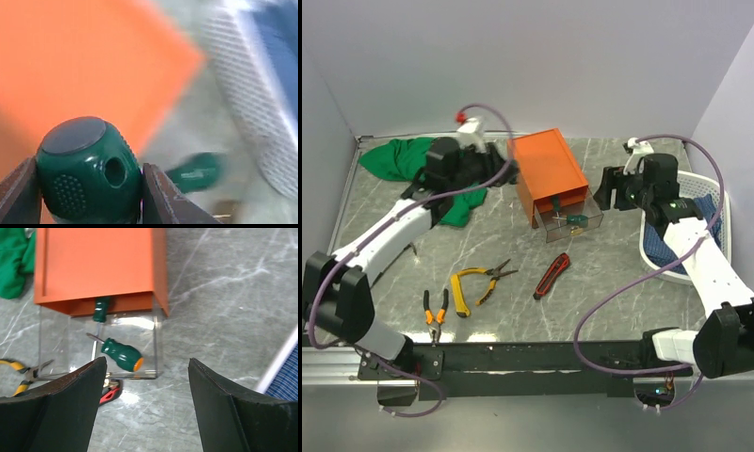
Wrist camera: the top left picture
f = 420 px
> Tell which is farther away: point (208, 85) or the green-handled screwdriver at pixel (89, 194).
point (208, 85)
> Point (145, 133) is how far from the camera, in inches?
approximately 12.0 in
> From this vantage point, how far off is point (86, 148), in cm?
approximately 13.0 cm
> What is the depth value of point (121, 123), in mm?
approximately 297 mm
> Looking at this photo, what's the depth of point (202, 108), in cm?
approximately 56.4 cm
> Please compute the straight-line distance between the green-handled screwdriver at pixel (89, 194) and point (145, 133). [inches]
approximately 6.9 in
